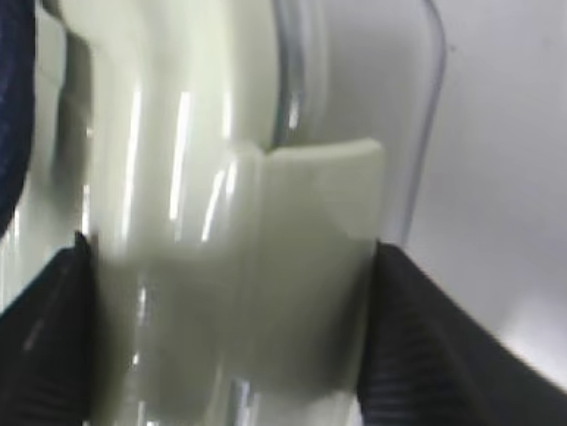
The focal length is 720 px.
1. Which is closer: the point at (538, 150), the point at (129, 37)?
the point at (129, 37)
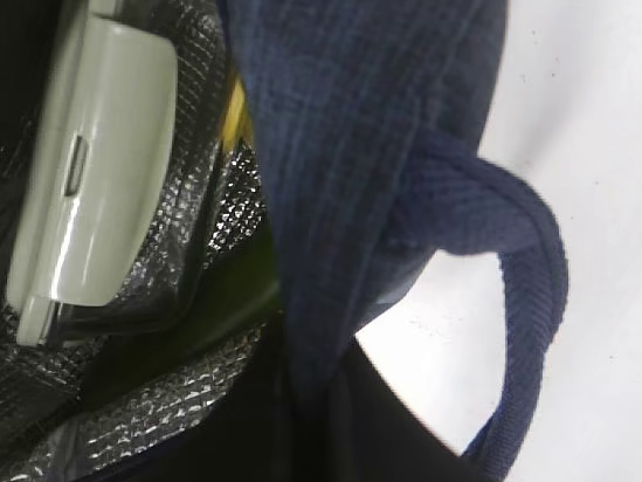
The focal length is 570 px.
2. Which is closer: the point at (536, 176), the point at (192, 450)?
the point at (192, 450)
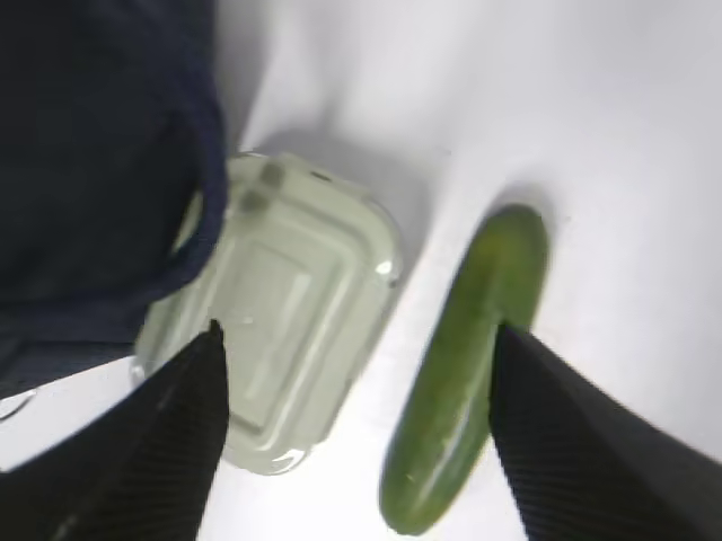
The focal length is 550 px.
3. Which is closer: the point at (376, 151), the point at (201, 411)?
the point at (201, 411)
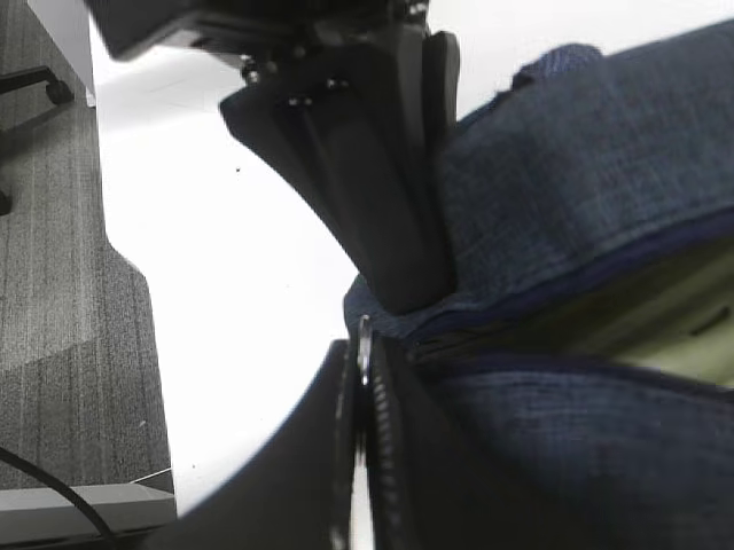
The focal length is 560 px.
4. Which is closer: the point at (150, 338), the point at (169, 253)?
the point at (169, 253)
